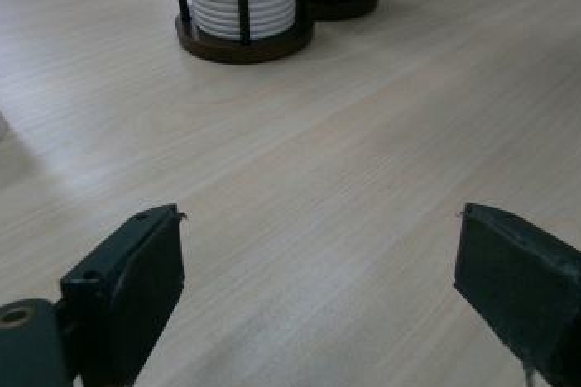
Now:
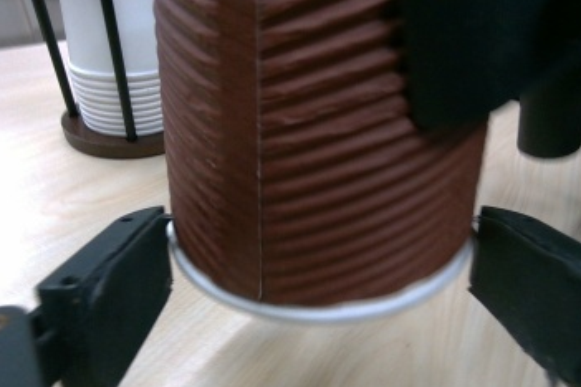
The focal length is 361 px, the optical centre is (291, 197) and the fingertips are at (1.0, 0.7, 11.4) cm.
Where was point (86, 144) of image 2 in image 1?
[201, 47]
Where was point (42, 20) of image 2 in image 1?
out of view
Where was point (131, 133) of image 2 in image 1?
[245, 36]
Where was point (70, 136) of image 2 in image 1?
[185, 39]
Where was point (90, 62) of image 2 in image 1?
out of view
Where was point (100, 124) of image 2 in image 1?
[214, 26]
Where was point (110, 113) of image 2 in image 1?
[226, 14]
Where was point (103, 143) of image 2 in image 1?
[217, 45]
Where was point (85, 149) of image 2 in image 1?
[199, 53]
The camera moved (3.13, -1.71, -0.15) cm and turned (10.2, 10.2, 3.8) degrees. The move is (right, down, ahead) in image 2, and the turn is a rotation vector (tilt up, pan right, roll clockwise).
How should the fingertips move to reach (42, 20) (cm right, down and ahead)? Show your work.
In image 1: out of view, so can't triangulate
Estimated depth ≈ 23.5 cm
Right of the camera ≈ -16.5 cm
Down from the camera ≈ -11.7 cm
Offset = (right, down, depth) - fingertips = (-16.5, -11.7, 23.5) - (1.0, 0.7, 11.4) = (-17.5, -12.4, 12.1) cm
Would closing now pinch that exact spot? no
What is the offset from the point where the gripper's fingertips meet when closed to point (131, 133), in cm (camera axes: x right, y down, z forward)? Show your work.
In image 1: (245, 36)
Lens distortion: small
Without the rotation = (245, 36) rotated by (-10.2, -10.2, -3.8) degrees = (174, 109)
Shift in x = 174 - 131 = 43 px
Pixels from centre = 174 - 291 = -117 px
Depth = (focal length × move right - pixels from centre × move ahead) / shift = (361 × 3.13 - (-117) × (-0.15)) / 43 = (1129.93 - 17.55) / 43 = 1112.38 / 43 = 25.9 cm
Right of the camera = (x - centre x) × depth / focal length = (131 - 291) × 25.9 / 361 = -11.5 cm
Down from the camera = (y - centre y) × depth / focal length = (133 - 197) × 25.9 / 361 = -4.6 cm
Offset = (right, down, depth) - fingertips = (-11.5, -4.6, 25.9) - (1.0, 0.7, 11.4) = (-12.5, -5.3, 14.5) cm
Would closing now pinch that exact spot? no
